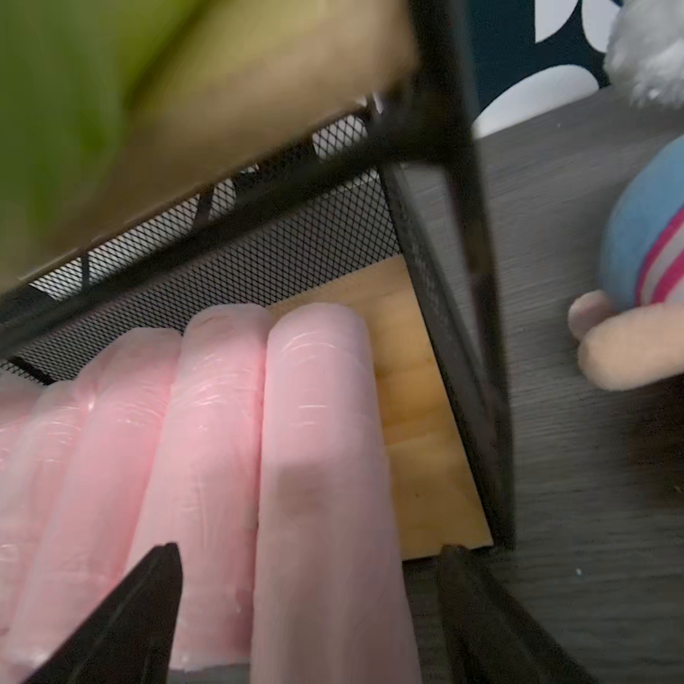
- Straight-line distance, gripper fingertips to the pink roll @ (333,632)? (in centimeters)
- 2.0 cm from the fingertips.
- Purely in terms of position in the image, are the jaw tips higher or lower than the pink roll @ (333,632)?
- The jaw tips are higher in the image.
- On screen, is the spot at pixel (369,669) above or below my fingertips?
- The spot at pixel (369,669) appears below the fingertips in the photo.
